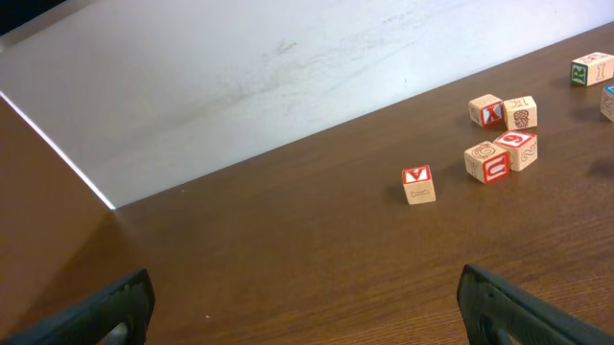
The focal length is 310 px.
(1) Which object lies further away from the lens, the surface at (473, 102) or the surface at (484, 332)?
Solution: surface at (473, 102)
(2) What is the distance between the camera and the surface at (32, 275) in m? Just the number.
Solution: 0.52
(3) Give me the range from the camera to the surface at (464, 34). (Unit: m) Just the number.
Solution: 0.55
